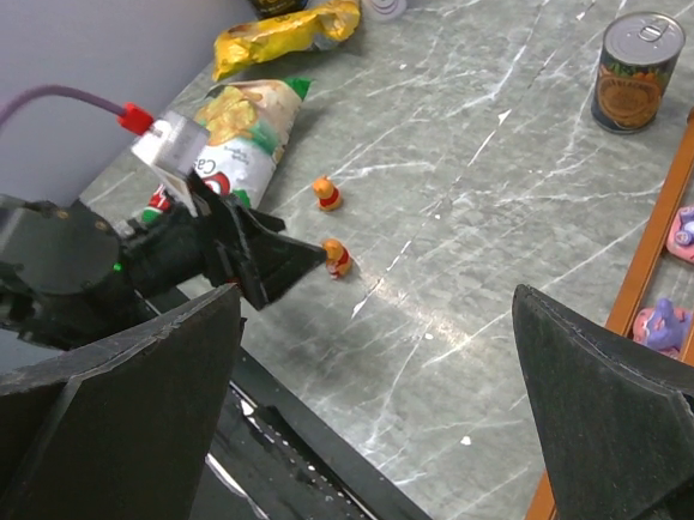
**I'm wondering whether the can at (643, 43) is less wide than 0.05 m.
[A] No
[B] Yes**
A

**What's farther from the viewpoint: the can at (643, 43) or the little toy at (329, 195)?
[A] the can
[B] the little toy**
B

